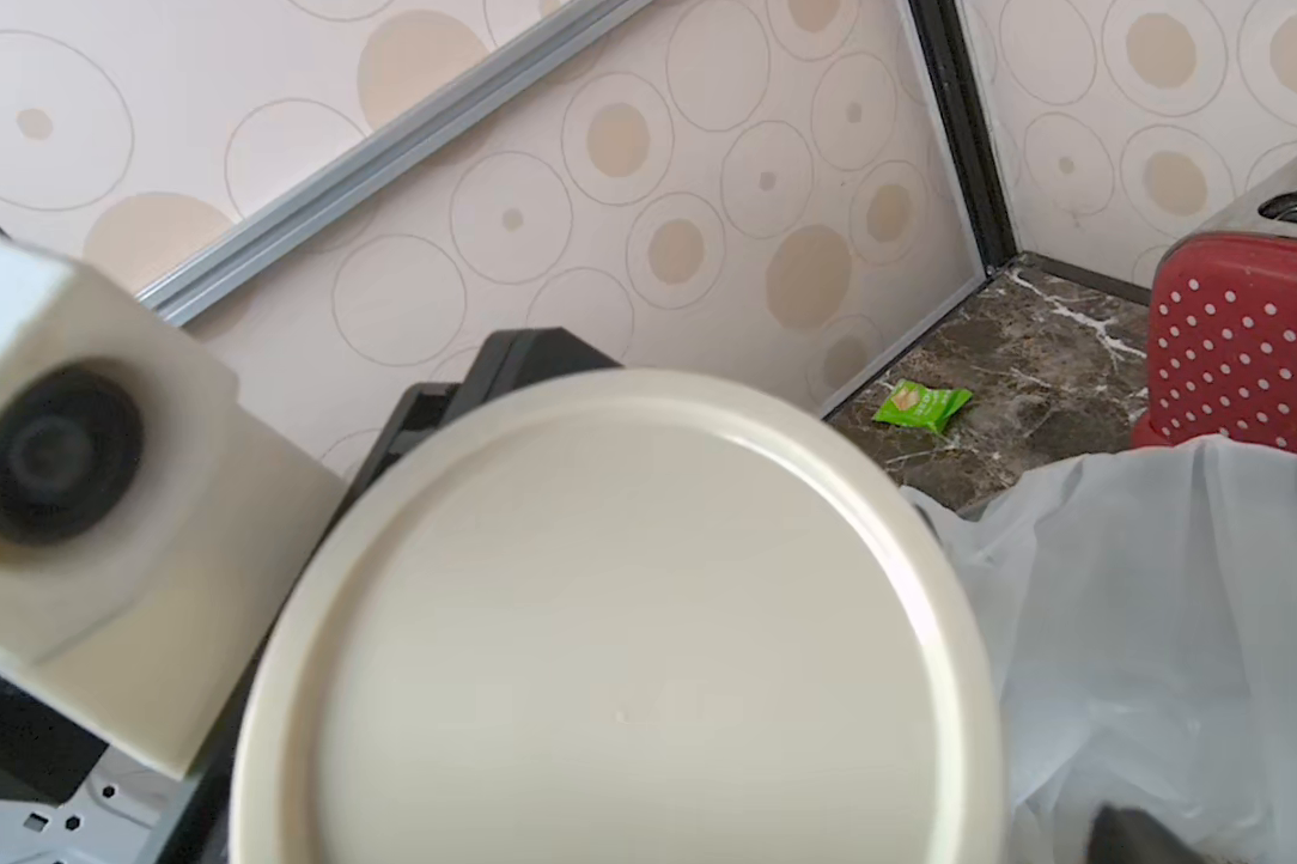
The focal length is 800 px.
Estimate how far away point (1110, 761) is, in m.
0.326
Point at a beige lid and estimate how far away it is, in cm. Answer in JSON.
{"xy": [621, 777], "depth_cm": 8.0}
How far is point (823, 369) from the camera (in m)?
0.890
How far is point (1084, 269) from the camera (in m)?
0.812
